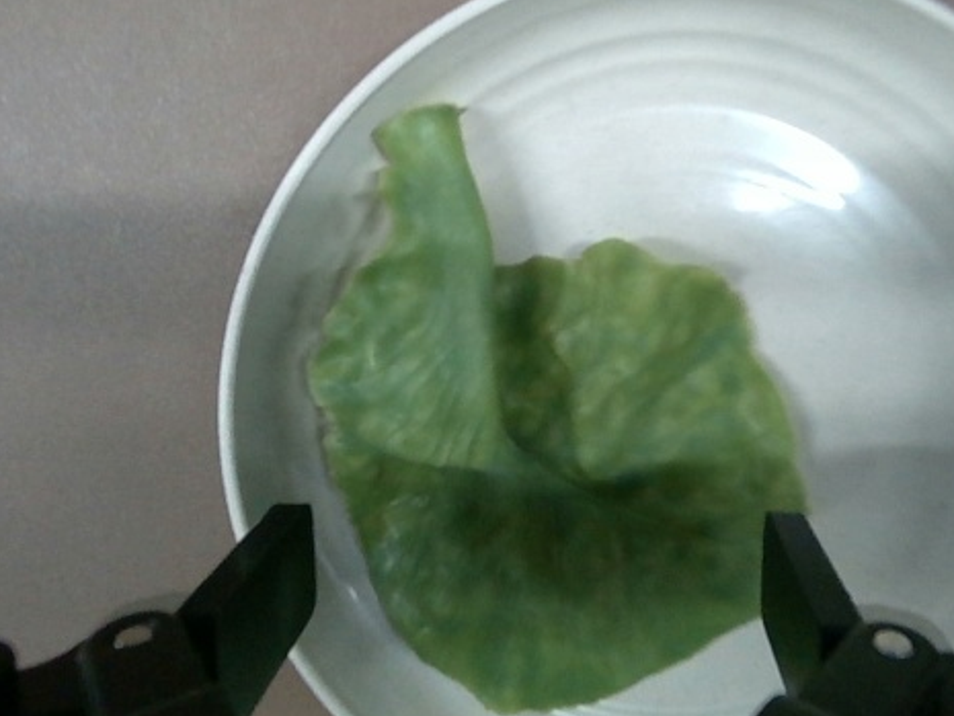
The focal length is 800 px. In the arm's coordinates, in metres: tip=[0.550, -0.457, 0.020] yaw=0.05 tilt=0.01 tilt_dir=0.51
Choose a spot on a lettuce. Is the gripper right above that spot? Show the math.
Lettuce: pixel (544, 468)
Going straight down, the gripper lands at: (540, 544)
Gap right in the picture: about 0.001 m
Gap up in the picture: about 0.015 m
Picture right, in the arm's axes = (cos(yaw), sin(yaw)) = (cos(0.05), sin(0.05)) = (0.999, 0.050)
Picture up, in the arm's axes = (-sin(yaw), cos(yaw)) = (-0.050, 0.999)
Move = gap right * picture right + gap up * picture up = 0.001 * (0.999, 0.050) + 0.015 * (-0.050, 0.999) = (0.000, 0.015) m
Target = tip + move = (0.550, -0.457) + (0.000, 0.015) = (0.550, -0.442) m
Distance to move = sqrt(0.000^2 + 0.015^2) = 0.015 m
Lined up (within 0.02 m)? 0.015 < 0.02, so yes
